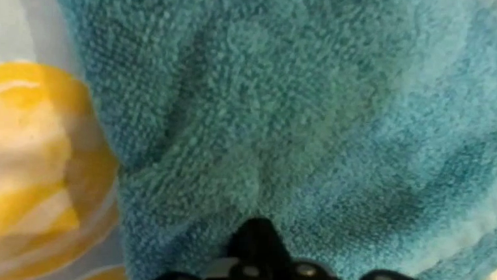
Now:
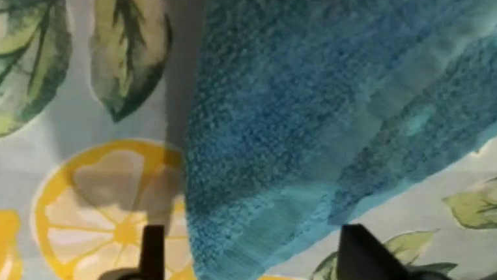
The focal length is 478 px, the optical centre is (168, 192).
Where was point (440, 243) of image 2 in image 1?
out of view
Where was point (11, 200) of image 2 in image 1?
out of view
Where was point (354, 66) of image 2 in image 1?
out of view
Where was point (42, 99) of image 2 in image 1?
out of view
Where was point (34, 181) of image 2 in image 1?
out of view
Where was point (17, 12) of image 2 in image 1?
out of view
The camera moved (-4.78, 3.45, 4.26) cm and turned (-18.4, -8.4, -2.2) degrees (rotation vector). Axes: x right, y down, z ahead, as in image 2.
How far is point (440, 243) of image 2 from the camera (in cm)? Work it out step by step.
Same point in image 1: out of view, so can't triangulate
Estimated depth ≈ 20.4 cm
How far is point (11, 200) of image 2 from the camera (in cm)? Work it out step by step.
Same point in image 1: out of view, so can't triangulate
Estimated depth ≈ 15.9 cm
